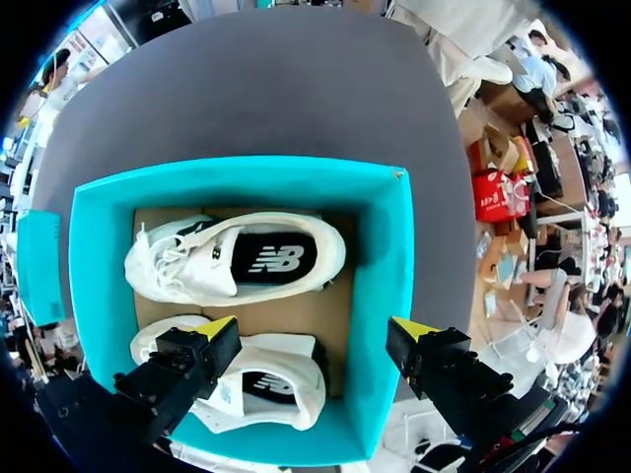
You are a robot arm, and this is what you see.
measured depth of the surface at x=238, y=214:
0.26 m.
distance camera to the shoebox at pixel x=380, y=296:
0.18 m.
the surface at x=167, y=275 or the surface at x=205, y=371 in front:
The surface at x=205, y=371.
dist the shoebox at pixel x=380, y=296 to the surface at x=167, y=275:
0.21 m.
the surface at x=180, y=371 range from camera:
0.05 m.
